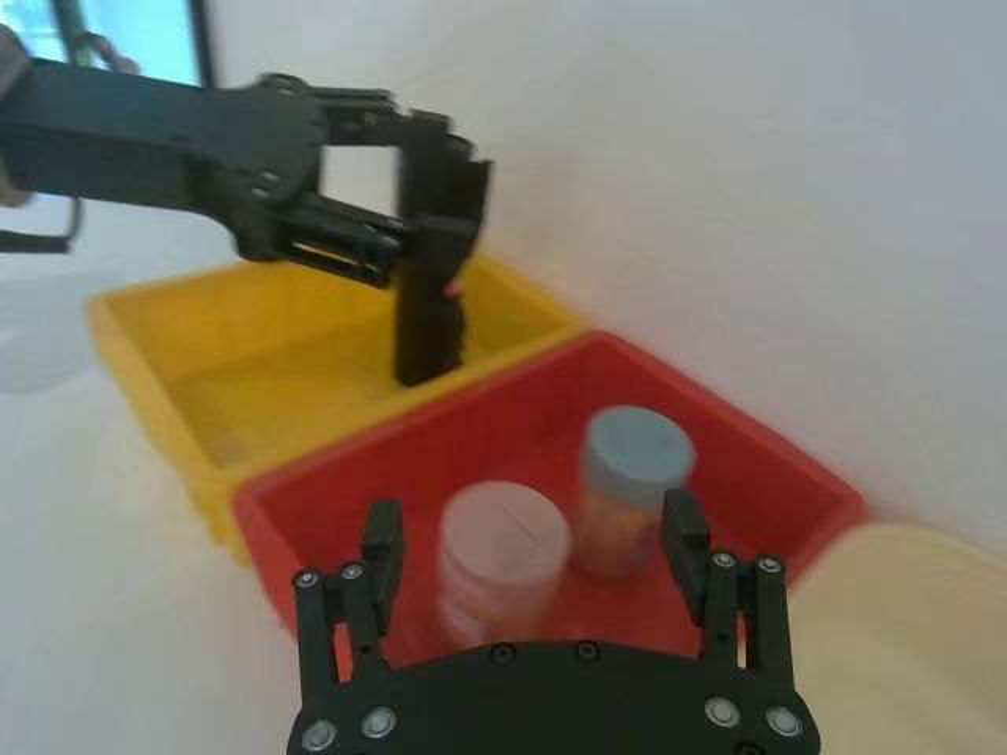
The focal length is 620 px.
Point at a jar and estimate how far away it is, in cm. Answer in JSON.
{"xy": [638, 455], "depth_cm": 28.6}
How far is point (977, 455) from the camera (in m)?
0.277
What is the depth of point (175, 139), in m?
0.202
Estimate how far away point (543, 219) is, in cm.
41.9
